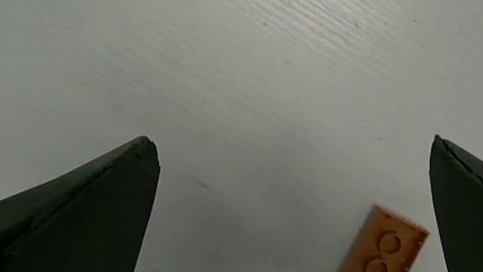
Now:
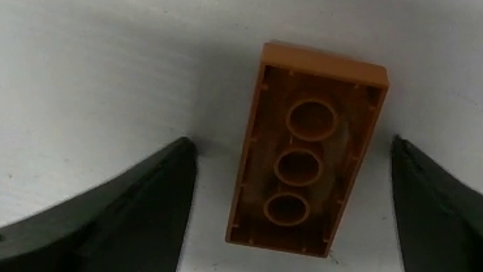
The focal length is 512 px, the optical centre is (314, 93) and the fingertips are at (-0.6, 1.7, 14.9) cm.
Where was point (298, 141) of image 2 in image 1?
[380, 255]
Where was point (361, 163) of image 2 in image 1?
[408, 271]
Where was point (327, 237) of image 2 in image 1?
out of view
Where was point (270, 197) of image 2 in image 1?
out of view
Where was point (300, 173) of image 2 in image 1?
out of view
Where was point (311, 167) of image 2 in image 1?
[383, 270]
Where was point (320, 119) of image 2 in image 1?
[393, 243]
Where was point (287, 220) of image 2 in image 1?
out of view
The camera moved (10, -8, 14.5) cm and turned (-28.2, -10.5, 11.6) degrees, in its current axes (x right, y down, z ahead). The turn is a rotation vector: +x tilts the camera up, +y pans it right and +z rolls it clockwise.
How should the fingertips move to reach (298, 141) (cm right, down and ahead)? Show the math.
Same point in image 1: (380, 255)
Lens distortion: small
Without the rotation = (380, 255) rotated by (28.2, 10.5, -11.6) degrees = (483, -28)
Shift in x = 483 − 298 = 185 px
Pixels from centre = 483 − 314 = 169 px
Depth = (focal length × move right − pixels from centre × move ahead) ÷ shift = (512 × 10 − 169 × 14.5) ÷ 185 = (5120 − 2450.5) ÷ 185 = 2669.5 ÷ 185 = 14.4 cm
Right of the camera = (x − centre x) × depth ÷ focal length = (298 − 314) × 14.4 ÷ 512 = -0.5 cm
Down from the camera = (y − centre y) × depth ÷ focal length = (141 − 93) × 14.4 ÷ 512 = 1.4 cm
From the fingertips = (right, down, depth) − fingertips = (-0.5, 1.4, 14.4) − (-0.6, 1.7, 14.9) = (0.1, -0.3, -0.5) cm
Would the fingertips close on that exact spot? yes
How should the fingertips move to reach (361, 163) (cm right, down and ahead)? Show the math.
Same point in image 1: (408, 271)
Lens distortion: small
Without the rotation = (408, 271) rotated by (28.2, 10.5, -11.6) degrees = (515, -18)
Shift in y = -18 − 163 = -181 px
Pixels from centre = -18 − 93 = -111 px
Depth = (focal length × move down − pixels from centre × move ahead) ÷ shift = (512 × (-8) − (-111) × 14.5) ÷ (-181) = (-4096 − (-1609.5)) ÷ (-181) = -2486.5 ÷ (-181) = 13.7 cm
Right of the camera = (x − centre x) × depth ÷ focal length = (361 − 314) × 13.7 ÷ 512 = 1.3 cm
Down from the camera = (y − centre y) × depth ÷ focal length = (163 − 93) × 13.7 ÷ 512 = 1.9 cm
From the fingertips = (right, down, depth) − fingertips = (1.3, 1.9, 13.7) − (-0.6, 1.7, 14.9) = (1.9, 0.2, -1.2) cm
Would the fingertips close on that exact spot? yes
